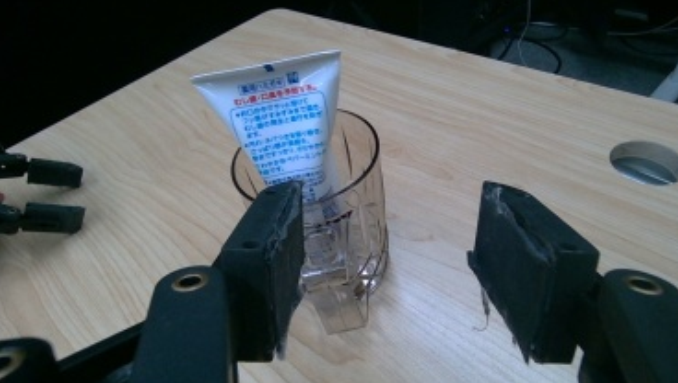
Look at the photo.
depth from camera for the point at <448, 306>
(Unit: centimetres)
24.0
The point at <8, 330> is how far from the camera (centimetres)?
28.9
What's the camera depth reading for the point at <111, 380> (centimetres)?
6.5
